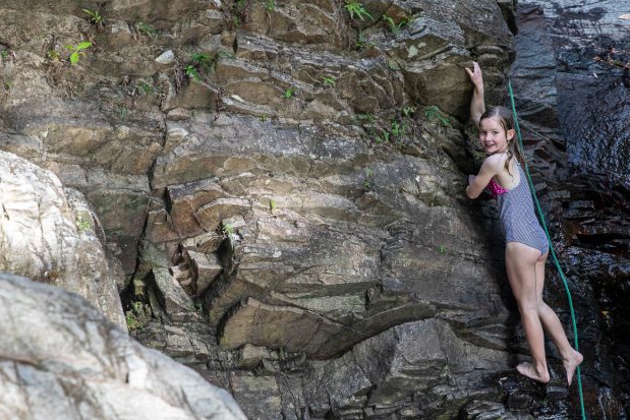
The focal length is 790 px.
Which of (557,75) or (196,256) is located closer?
(196,256)

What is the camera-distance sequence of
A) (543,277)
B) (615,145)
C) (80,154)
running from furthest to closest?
(615,145)
(543,277)
(80,154)

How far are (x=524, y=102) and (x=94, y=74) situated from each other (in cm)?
421

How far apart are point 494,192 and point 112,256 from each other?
9.42 feet

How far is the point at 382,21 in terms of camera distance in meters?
6.83

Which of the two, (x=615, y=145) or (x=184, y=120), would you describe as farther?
(x=615, y=145)

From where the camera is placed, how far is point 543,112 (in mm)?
7690

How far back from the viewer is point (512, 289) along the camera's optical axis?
5.94 m

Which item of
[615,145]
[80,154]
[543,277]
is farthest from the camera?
[615,145]

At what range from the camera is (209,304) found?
520 cm

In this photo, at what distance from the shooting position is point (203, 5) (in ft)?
19.4

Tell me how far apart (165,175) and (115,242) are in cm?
56

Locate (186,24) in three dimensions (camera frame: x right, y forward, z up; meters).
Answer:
(-0.95, 5.87, 1.37)

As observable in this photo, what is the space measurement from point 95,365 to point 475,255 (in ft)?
13.2

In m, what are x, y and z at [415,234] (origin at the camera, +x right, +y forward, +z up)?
(0.74, 5.90, -0.18)

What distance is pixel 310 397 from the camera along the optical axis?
5.25m

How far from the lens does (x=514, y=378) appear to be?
575 centimetres

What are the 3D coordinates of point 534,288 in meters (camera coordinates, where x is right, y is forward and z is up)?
(1.58, 5.76, -0.57)

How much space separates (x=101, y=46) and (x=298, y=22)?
63.6 inches

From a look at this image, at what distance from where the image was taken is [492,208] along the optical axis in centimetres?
655

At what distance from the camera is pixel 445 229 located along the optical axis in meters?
6.07

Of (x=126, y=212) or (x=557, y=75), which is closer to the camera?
(x=126, y=212)

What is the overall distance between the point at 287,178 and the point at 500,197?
160 centimetres
